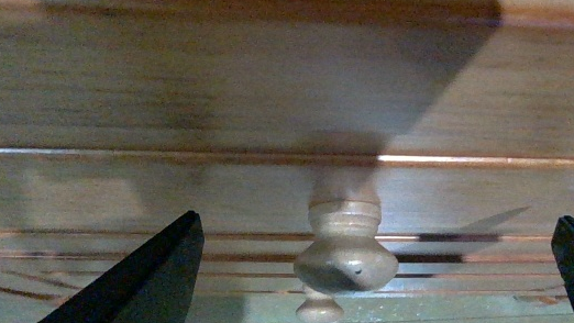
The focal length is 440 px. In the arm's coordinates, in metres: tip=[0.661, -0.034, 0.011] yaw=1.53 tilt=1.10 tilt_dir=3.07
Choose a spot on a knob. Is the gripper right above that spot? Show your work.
Knob: pixel (346, 251)
Spot straight below the gripper: (375, 231)
Error right in the image ≈ -0.007 m
Error up in the image ≈ -0.006 m
Image right, in the arm's axes = (cos(yaw), sin(yaw)) = (cos(1.53), sin(1.53)) = (0.041, 0.999)
Image up, in the arm's axes = (-sin(yaw), cos(yaw)) = (-0.999, 0.041)
Move = error right × image right + error up × image up = -0.007 × (0.041, 0.999) + (-0.006) × (-0.999, 0.041) = (0.006, -0.007) m
Goal = tip + move = (0.661, -0.034) + (0.006, -0.007) = (0.667, -0.041) m
Length of the move = √(0.006² + (-0.007)²) = 0.009 m
Lined up (within 0.02 m)? 0.009 < 0.02, so yes
